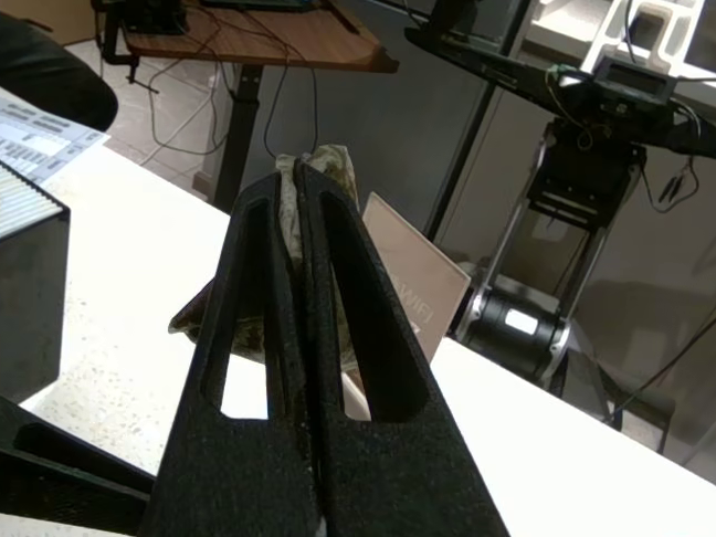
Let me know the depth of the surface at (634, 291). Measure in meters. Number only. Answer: 1.67
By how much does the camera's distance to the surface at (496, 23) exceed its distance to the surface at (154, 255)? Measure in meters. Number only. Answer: 0.90
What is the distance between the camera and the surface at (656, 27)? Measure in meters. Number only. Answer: 1.29
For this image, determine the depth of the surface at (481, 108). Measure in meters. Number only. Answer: 1.60
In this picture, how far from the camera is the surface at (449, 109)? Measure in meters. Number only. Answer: 1.63
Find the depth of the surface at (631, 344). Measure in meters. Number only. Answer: 1.72
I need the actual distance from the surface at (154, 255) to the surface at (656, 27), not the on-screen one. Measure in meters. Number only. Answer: 1.03
